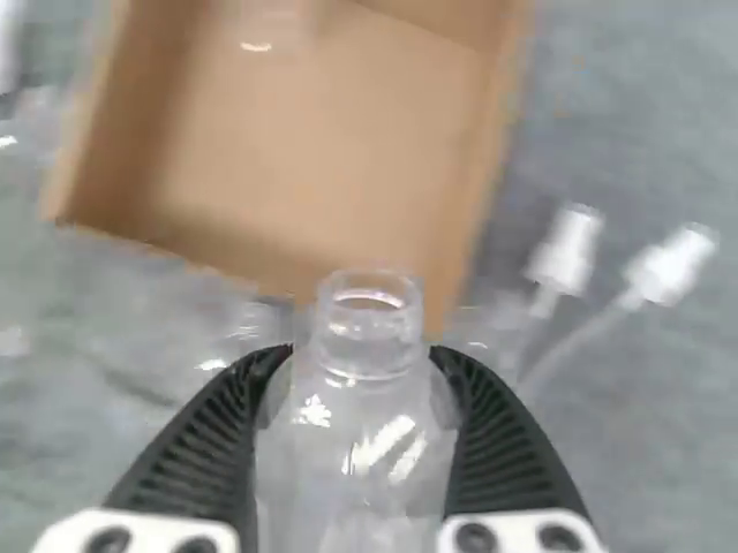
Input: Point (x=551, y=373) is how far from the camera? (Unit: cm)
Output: roughly 26.0 cm
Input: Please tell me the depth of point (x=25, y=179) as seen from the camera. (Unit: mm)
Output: roughly 245 mm
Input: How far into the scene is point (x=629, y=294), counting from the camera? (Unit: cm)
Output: roughly 26.9 cm
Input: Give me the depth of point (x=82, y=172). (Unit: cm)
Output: roughly 22.8 cm
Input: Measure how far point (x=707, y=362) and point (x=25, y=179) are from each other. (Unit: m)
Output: roughly 0.347 m
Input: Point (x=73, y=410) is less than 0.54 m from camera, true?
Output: yes
